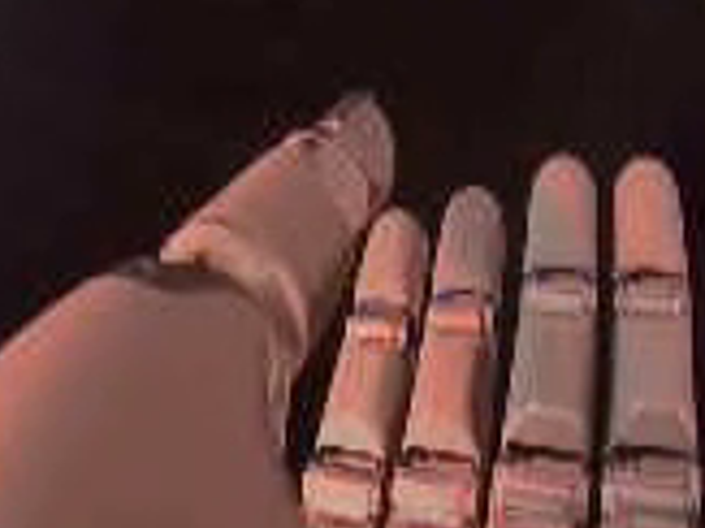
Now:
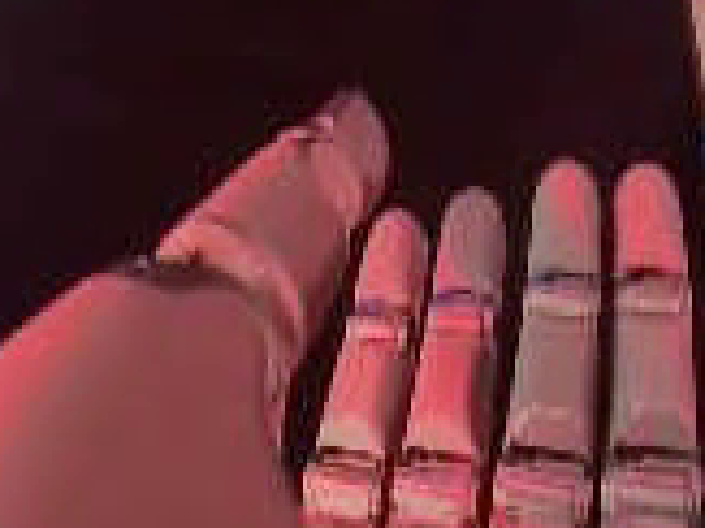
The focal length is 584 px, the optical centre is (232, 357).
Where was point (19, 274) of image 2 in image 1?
[31, 285]
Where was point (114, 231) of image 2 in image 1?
[119, 234]
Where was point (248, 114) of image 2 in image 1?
[254, 118]
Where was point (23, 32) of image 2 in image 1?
[34, 39]
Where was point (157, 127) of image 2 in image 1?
[171, 135]
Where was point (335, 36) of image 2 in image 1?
[349, 42]
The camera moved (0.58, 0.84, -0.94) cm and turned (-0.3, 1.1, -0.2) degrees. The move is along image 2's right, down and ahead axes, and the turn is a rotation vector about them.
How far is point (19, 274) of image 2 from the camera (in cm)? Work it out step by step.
Match in image 1: (31, 285)
Lens distortion: too large to triangulate
Depth by eye ≈ 88.9 cm
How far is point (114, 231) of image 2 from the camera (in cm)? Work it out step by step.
Match in image 1: (119, 234)
Lens distortion: too large to triangulate
Depth by eye ≈ 85.7 cm
